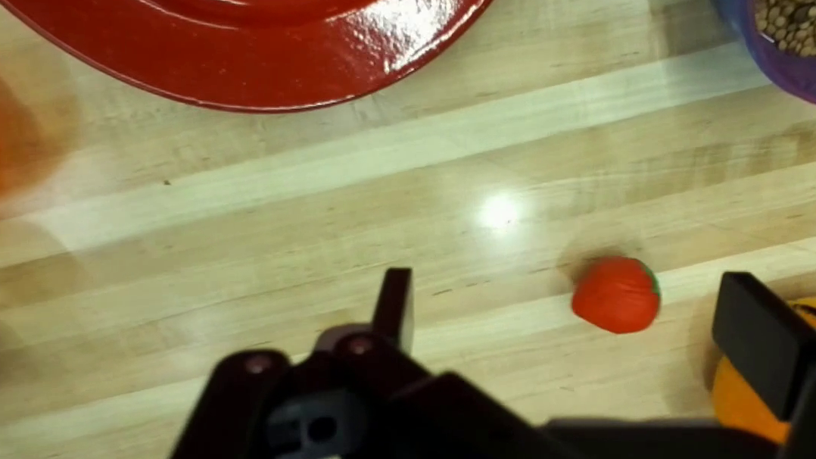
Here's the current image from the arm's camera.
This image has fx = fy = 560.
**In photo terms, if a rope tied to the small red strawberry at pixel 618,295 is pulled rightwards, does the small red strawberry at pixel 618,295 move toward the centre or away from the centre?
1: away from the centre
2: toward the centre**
1

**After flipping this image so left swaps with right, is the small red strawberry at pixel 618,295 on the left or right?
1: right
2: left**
2

